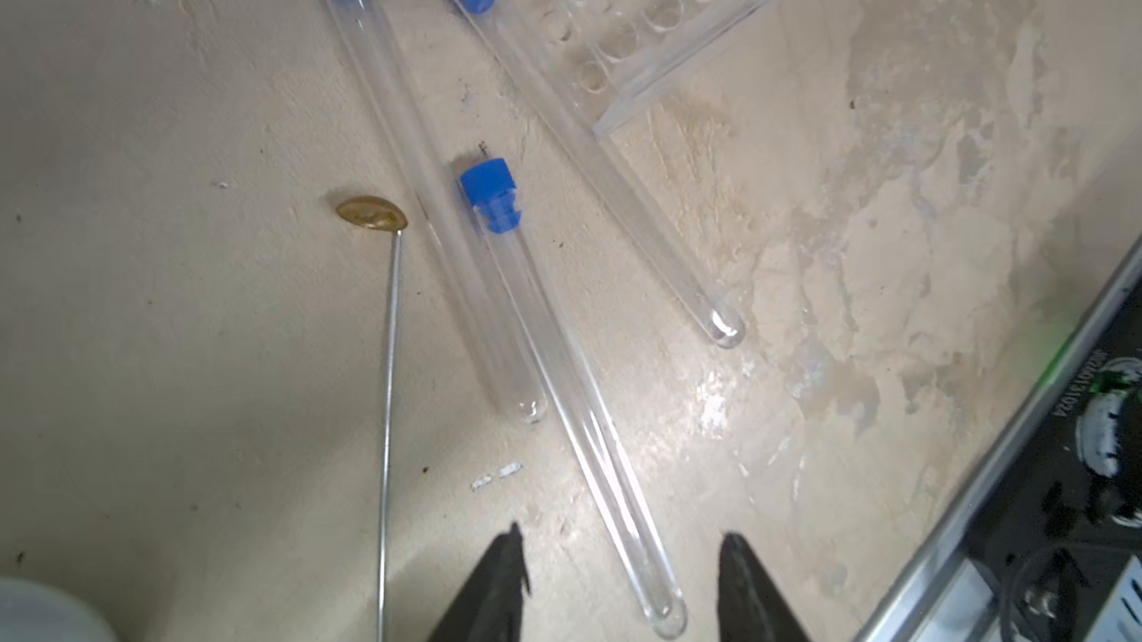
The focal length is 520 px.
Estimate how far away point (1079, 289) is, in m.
0.26
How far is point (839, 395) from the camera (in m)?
0.21
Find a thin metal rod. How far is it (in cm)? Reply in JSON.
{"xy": [398, 239], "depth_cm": 16.5}
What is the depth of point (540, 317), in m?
0.18
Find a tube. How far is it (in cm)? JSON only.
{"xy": [490, 185], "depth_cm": 16.4}
